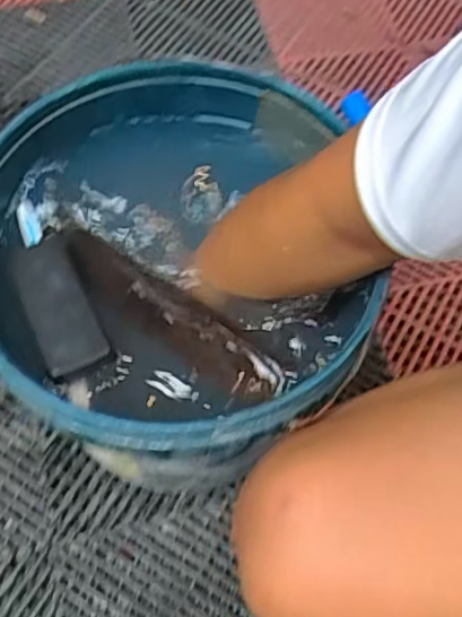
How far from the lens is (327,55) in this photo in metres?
1.011

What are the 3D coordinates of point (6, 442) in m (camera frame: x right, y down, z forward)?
(-0.243, 0.144, 0.728)

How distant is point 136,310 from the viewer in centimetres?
49.2

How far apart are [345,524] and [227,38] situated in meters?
0.862

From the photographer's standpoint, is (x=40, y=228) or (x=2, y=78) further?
(x=2, y=78)

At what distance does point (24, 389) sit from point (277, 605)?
19.7cm

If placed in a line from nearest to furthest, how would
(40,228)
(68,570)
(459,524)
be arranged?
(459,524) → (40,228) → (68,570)

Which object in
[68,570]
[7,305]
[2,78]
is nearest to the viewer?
[7,305]

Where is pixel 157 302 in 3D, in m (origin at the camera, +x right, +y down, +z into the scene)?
(-0.055, -0.005, 0.500)

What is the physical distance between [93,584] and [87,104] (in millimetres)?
459

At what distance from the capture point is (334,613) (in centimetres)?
35.6

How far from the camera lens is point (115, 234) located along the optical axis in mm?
536

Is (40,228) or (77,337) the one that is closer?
(77,337)

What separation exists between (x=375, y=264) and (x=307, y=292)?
5.8 centimetres

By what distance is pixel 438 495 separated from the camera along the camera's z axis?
0.351 meters

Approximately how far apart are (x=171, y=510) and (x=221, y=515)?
0.053m

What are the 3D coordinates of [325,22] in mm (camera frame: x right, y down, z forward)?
(149, -449, 1034)

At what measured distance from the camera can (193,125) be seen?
0.585 meters

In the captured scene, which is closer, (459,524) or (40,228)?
(459,524)

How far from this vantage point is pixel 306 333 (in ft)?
1.563

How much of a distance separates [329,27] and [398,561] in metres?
0.893

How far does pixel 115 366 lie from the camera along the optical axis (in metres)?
0.476

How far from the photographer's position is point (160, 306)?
0.498m
